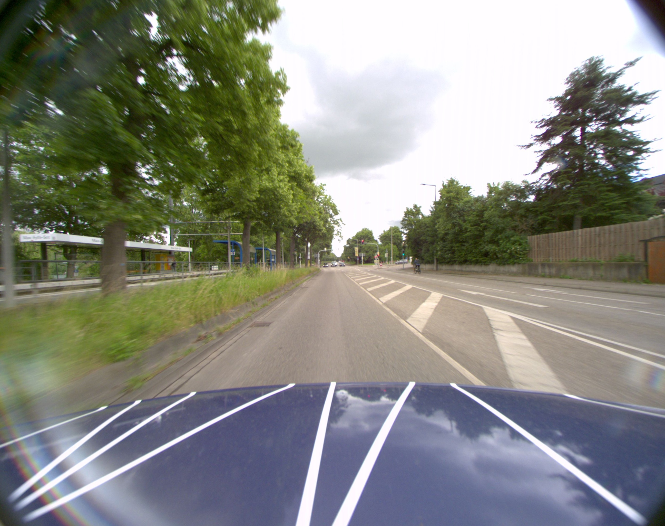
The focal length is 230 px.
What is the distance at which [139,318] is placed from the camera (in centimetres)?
414

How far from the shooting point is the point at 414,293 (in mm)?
12014

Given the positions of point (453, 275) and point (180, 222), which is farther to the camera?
point (453, 275)

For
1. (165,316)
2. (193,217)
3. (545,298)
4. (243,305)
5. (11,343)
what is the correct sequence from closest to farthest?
(11,343)
(165,316)
(243,305)
(545,298)
(193,217)

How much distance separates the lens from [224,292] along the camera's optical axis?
6982mm

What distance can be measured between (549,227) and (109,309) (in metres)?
21.6

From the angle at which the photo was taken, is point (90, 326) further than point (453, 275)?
No

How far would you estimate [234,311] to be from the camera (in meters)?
6.60

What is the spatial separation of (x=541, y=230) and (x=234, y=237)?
4210cm

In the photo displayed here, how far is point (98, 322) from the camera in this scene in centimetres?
424

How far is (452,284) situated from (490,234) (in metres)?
6.56

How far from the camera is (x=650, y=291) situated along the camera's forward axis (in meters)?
9.08

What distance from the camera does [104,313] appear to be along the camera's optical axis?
4458 millimetres

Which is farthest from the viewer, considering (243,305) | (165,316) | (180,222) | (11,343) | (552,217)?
(552,217)

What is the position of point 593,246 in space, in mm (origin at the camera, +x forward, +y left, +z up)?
(12379, -13737, 1028)

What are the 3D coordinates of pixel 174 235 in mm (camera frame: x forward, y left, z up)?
(5633, 3855, 733)

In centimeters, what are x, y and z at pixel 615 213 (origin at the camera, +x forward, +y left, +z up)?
(1287, -1554, 289)

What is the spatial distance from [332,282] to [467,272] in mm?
14208

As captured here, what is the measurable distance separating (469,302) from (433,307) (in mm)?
1853

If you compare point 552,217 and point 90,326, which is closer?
point 90,326

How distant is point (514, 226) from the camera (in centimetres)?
1746

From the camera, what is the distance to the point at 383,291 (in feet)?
43.4

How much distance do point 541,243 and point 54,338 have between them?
21.6 m
